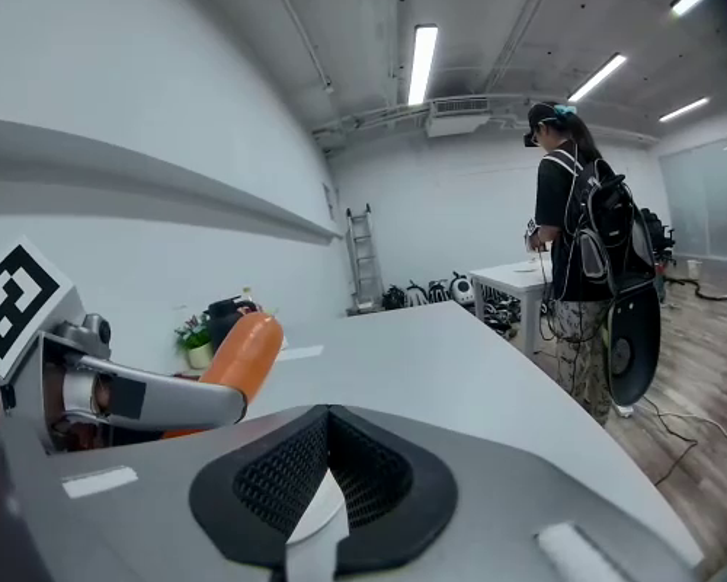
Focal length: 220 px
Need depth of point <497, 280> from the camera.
I'd say 111 centimeters.
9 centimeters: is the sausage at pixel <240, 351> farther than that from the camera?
Yep.
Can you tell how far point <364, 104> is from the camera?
Around 254 centimeters.
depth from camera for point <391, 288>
Looks like 347 centimeters.
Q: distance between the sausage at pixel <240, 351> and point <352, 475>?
Estimated: 11 centimeters.
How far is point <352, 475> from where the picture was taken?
About 8 centimeters.
